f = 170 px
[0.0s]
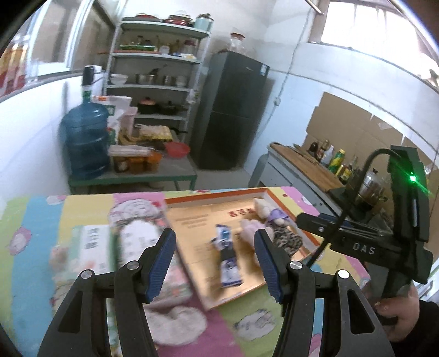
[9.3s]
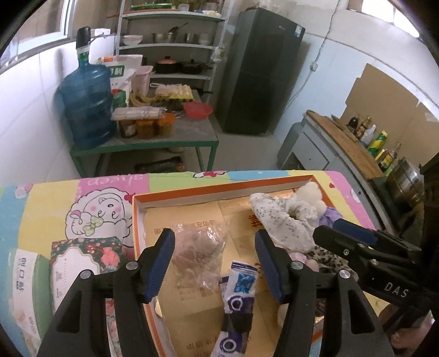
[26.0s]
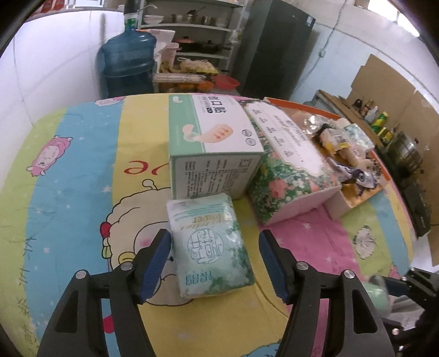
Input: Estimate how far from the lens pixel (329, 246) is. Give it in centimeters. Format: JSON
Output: {"estimate_cm": 15.6}
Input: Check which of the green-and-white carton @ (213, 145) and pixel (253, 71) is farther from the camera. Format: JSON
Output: {"estimate": "pixel (253, 71)"}
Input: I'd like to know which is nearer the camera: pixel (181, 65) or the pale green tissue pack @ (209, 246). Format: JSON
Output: {"estimate": "pale green tissue pack @ (209, 246)"}
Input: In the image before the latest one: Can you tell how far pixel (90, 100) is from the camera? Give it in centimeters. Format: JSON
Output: {"estimate_cm": 51.3}
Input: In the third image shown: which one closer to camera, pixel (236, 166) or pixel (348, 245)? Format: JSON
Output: {"estimate": "pixel (236, 166)"}
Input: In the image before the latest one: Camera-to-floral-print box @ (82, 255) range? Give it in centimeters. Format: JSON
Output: {"estimate_cm": 10.3}
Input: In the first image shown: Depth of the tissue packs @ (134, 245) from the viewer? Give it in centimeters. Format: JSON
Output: {"estimate_cm": 20.6}
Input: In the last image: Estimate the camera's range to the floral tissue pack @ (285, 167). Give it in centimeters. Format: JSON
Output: {"estimate_cm": 12.7}
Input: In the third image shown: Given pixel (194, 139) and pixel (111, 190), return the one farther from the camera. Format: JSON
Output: {"estimate": "pixel (111, 190)"}
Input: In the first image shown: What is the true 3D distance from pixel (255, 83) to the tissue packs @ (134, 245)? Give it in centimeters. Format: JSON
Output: {"estimate_cm": 199.5}
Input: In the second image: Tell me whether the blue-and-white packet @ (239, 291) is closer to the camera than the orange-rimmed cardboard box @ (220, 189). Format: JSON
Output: {"estimate": true}
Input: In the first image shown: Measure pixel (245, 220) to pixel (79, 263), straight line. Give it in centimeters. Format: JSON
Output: {"estimate_cm": 30.2}
